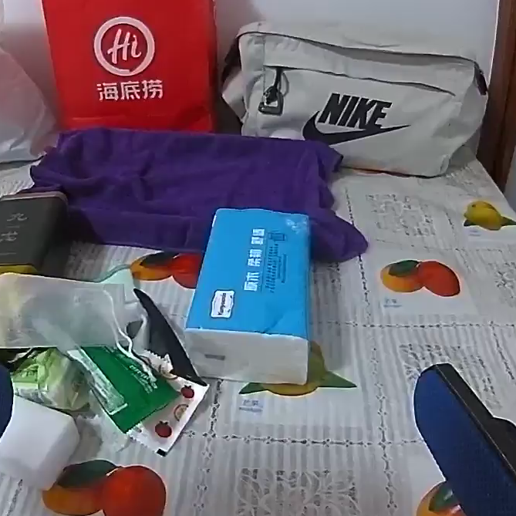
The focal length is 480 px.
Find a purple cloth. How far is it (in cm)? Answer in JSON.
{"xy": [137, 189], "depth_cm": 55.1}
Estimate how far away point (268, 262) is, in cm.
37.7
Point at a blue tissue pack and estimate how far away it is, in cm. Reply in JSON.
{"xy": [244, 332], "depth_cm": 32.4}
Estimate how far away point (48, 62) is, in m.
0.733
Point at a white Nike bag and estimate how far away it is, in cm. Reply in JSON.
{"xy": [395, 102], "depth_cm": 57.8}
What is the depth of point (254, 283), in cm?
35.7
